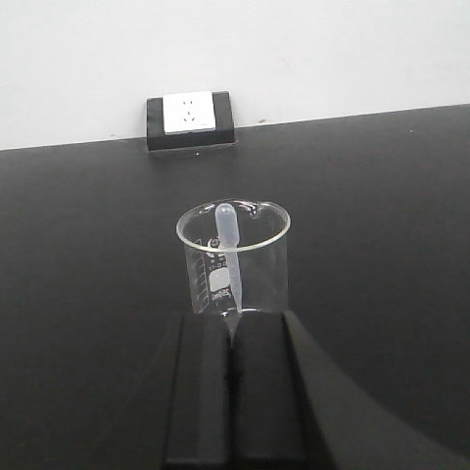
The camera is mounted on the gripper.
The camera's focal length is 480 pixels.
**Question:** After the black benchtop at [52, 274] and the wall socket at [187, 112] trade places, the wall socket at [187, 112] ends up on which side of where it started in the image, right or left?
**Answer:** left

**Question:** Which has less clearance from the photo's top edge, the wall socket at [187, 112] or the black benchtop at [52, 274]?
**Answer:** the wall socket

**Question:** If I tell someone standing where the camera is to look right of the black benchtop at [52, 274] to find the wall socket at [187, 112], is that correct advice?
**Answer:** yes

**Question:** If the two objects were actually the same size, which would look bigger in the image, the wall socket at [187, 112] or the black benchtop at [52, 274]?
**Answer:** the black benchtop

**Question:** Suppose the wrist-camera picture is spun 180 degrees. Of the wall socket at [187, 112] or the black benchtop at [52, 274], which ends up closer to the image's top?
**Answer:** the black benchtop

